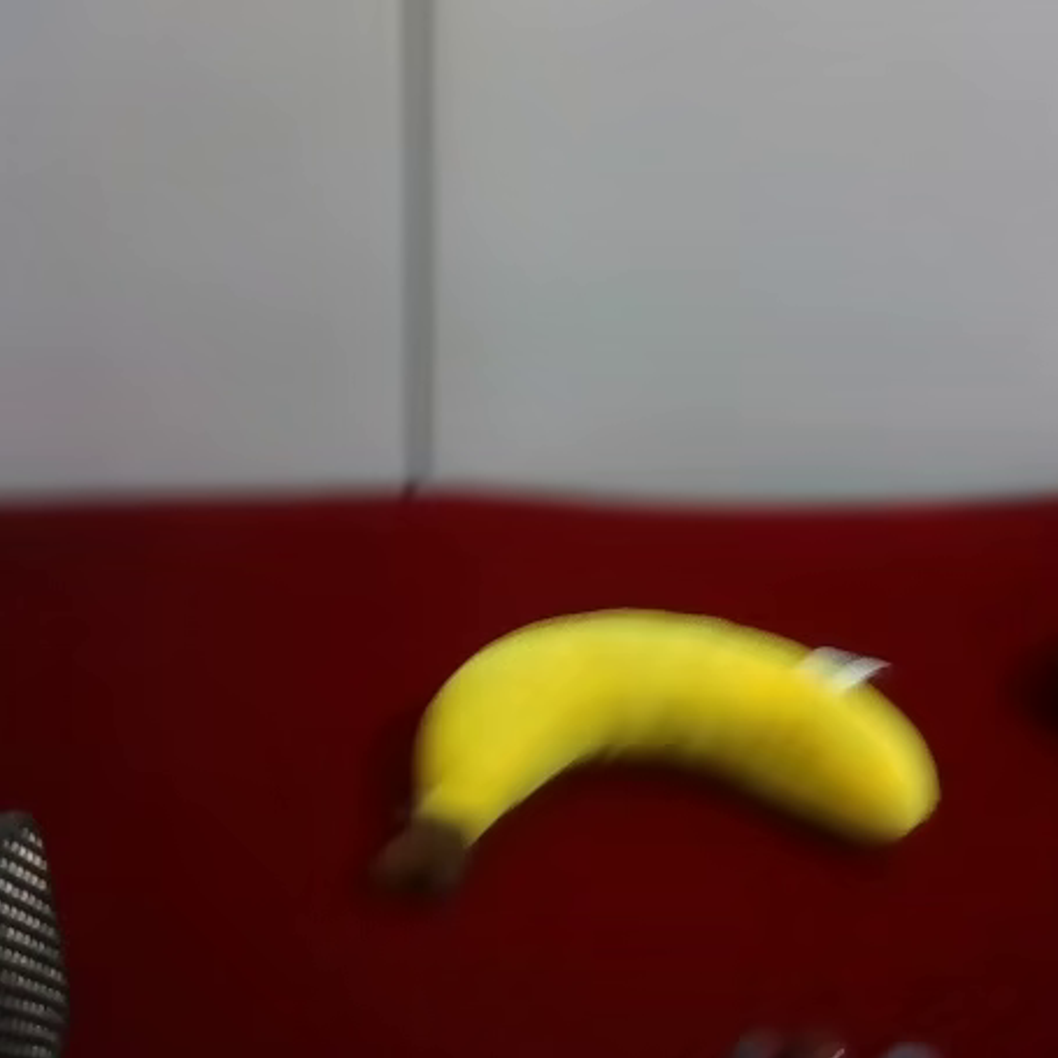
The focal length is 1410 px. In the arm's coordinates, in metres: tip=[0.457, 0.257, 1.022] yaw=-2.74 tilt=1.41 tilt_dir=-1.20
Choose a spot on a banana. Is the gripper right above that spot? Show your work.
Banana: at (661, 719)
Going straight down, the gripper lands: below the image
Offset right in the image ≈ 0.050 m
Offset up in the image ≈ 0.285 m
Image right, in the arm's axes = (cos(yaw), sin(yaw)) = (cos(-2.74), sin(-2.74)) = (-0.920, -0.391)
Image up, in the arm's axes = (-sin(yaw), cos(yaw)) = (0.391, -0.920)
Move = offset right × image right + offset up × image up = 0.050 × (-0.920, -0.391) + 0.285 × (0.391, -0.920) = (0.065, -0.282) m
New position = tip + move = (0.457, 0.257) + (0.065, -0.282) = (0.522, -0.025) m
Length of the move = √(0.065² + (-0.282)²) = 0.289 m
Lined up (within 0.02 m)? 0.289 ≥ 0.02, so no
